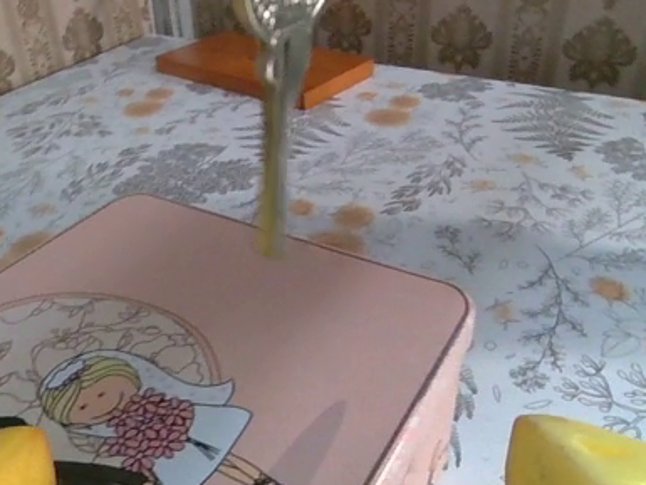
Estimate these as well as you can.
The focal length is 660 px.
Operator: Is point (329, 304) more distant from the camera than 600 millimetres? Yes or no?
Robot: No.
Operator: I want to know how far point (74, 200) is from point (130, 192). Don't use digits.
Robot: Forty-two millimetres.
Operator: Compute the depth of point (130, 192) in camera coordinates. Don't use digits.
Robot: Four hundred ninety-one millimetres.
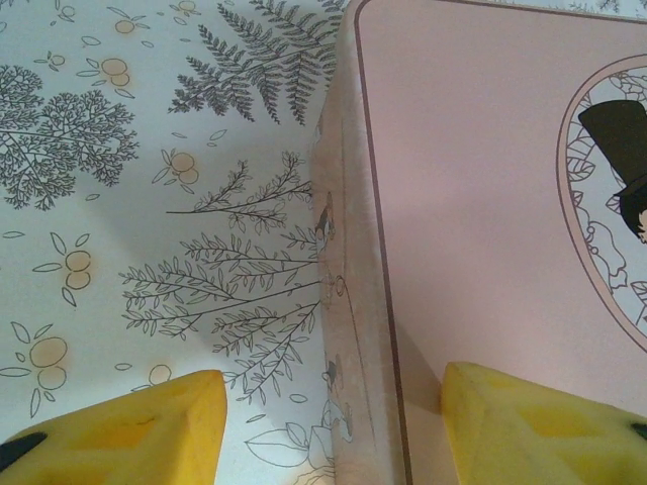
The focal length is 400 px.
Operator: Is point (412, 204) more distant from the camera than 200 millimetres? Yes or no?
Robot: No.
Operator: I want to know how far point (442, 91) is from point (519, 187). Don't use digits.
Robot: Thirty-six millimetres.
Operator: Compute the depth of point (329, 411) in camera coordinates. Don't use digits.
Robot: One hundred sixty-eight millimetres.
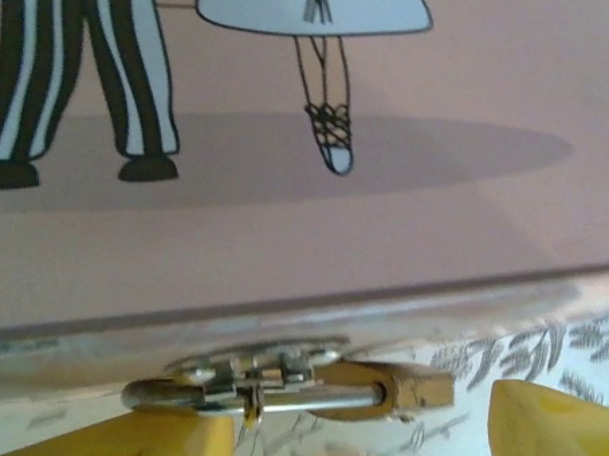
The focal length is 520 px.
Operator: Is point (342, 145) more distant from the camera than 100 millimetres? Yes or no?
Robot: No.
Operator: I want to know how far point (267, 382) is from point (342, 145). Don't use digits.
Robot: Thirty-seven millimetres.
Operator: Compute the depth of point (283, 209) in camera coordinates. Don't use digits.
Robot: Sixty-two millimetres.
